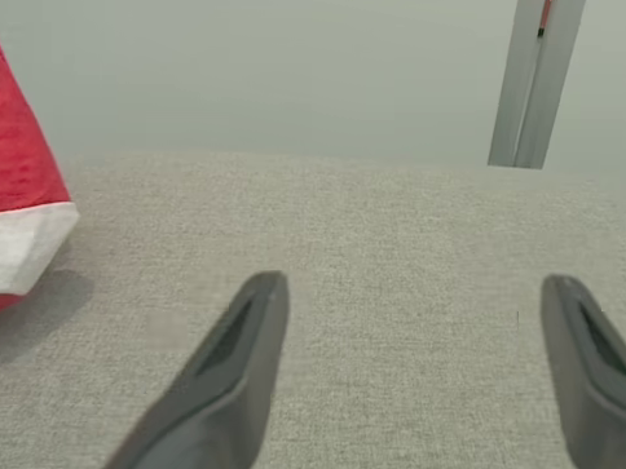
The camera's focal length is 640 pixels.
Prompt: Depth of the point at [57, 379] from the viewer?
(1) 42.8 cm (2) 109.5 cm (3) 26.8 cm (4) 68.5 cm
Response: (3)

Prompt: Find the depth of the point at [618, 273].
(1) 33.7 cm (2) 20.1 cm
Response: (1)

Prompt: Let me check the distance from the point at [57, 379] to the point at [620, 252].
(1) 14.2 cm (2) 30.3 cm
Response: (2)

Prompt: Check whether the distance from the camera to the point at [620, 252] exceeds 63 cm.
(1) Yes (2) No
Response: (2)

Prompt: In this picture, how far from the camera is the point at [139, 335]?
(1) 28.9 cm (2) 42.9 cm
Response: (1)

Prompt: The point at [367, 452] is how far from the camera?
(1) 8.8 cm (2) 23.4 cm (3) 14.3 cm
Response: (2)

